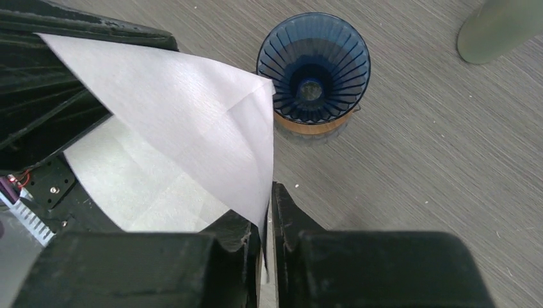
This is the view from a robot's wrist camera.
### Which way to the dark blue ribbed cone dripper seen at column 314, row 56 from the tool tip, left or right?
right

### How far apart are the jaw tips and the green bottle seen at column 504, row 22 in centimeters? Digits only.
32.0

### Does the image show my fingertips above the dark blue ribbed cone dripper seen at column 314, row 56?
no

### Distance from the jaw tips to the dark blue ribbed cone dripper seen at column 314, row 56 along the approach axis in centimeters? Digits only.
16.7

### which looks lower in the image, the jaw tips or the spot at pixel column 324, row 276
the spot at pixel column 324, row 276

